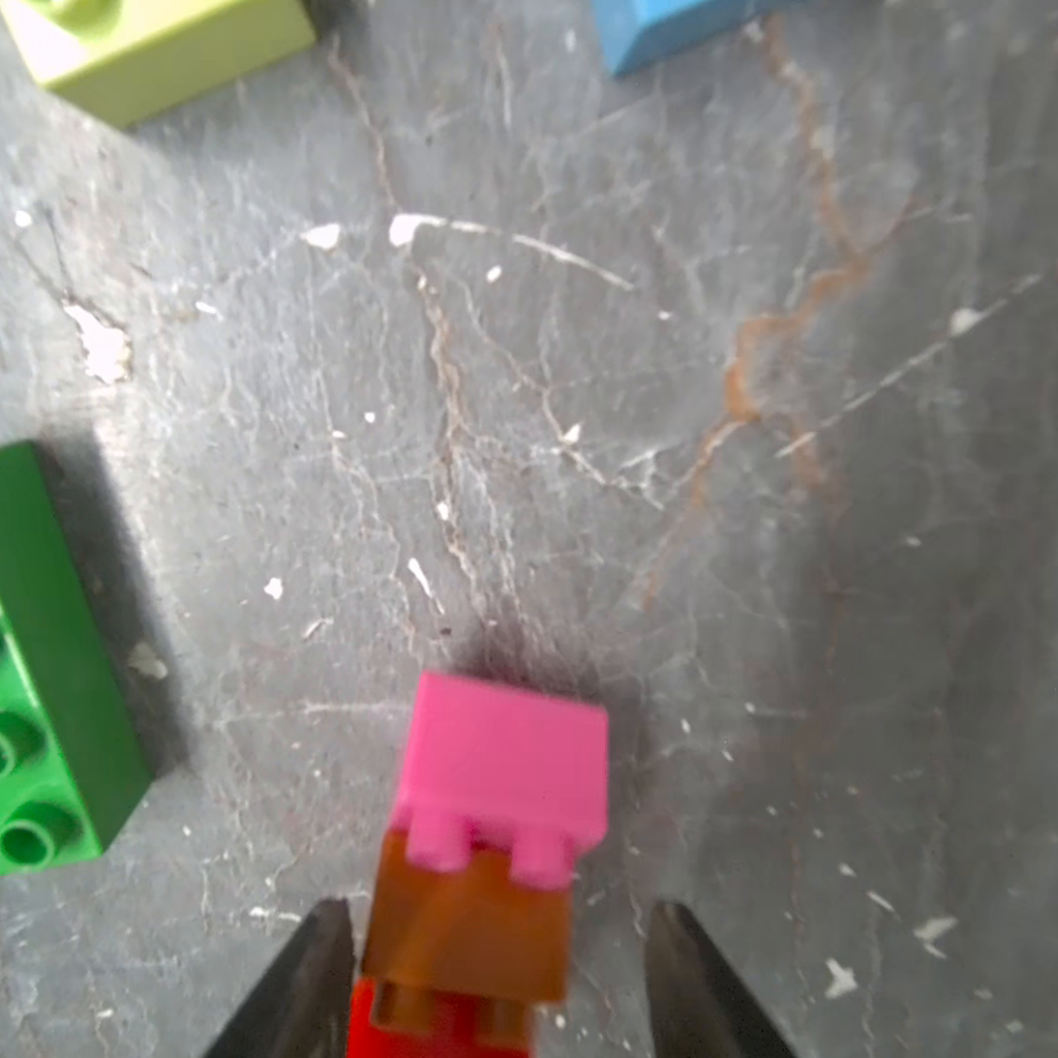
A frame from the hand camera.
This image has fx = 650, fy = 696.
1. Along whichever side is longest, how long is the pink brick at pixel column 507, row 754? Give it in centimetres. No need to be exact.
3
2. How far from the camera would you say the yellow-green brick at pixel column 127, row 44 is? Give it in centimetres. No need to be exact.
8
